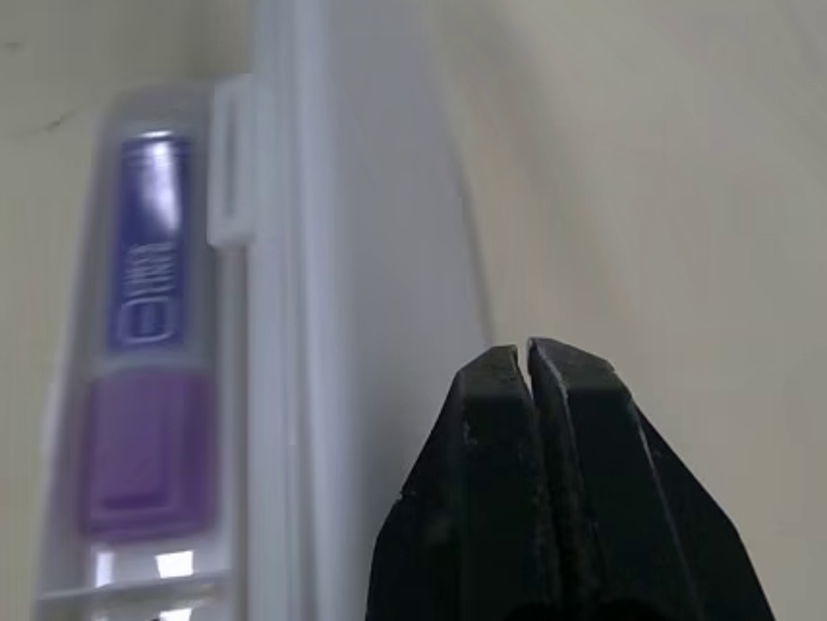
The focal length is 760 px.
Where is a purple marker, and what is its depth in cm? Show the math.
Pixel: (149, 449)
Edge pixels: (101, 315), (213, 315)
Size in pixels = 213 - 101 = 112 px
True size: about 2.8 cm
Depth = focal length * true size / size in pixels = 760 * 2.8 / 112 = 19.0 cm
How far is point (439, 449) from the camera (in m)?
0.074
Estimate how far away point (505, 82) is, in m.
0.254
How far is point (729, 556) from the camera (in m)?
0.063
